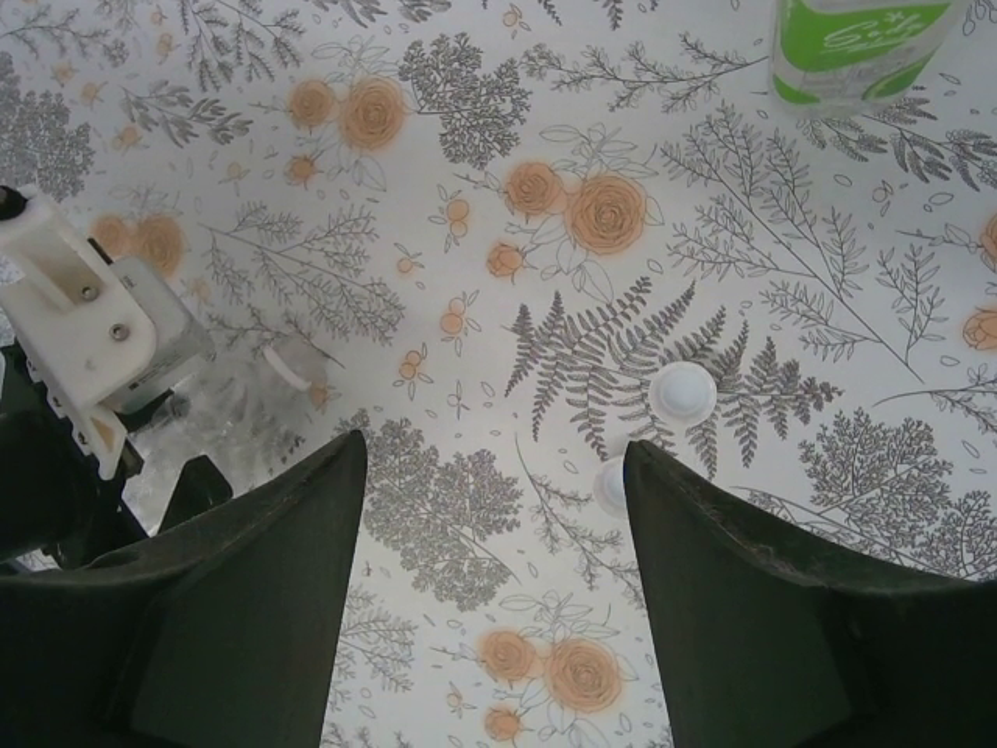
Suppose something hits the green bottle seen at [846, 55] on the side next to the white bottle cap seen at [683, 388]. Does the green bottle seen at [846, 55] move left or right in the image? right
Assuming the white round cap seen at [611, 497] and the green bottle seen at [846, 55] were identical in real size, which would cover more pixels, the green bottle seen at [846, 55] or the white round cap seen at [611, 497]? the green bottle
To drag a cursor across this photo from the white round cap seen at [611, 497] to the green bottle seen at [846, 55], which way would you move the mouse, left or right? right
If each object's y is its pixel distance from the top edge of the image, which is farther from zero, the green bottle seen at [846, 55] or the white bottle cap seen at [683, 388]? the white bottle cap
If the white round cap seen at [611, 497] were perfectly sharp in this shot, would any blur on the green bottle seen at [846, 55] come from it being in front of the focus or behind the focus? in front of the focus
